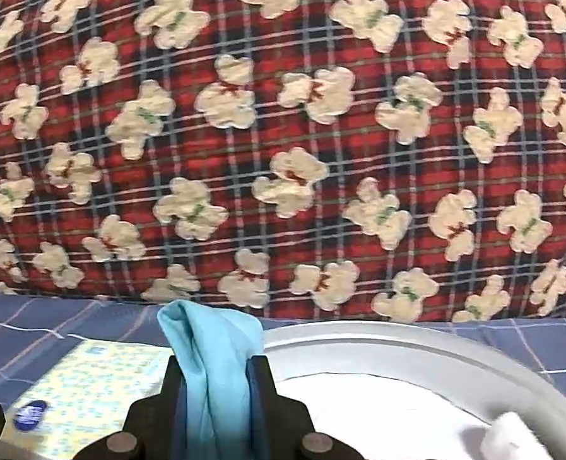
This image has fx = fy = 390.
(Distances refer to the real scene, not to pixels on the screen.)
range the spot at (540, 223) to the spot at (406, 371): 10.5 in.
the spot at (185, 59) observed depth: 14.1 in.
dist the spot at (470, 385) to the spot at (185, 59): 15.3 in.
line length the spot at (206, 123) to the spot at (40, 241): 10.4 in.
farthest of the spot at (206, 123) and the spot at (470, 385): The spot at (206, 123).
the spot at (540, 223) depth from viewpoint: 15.4 in.
the spot at (17, 329) camera depth: 14.5 in.
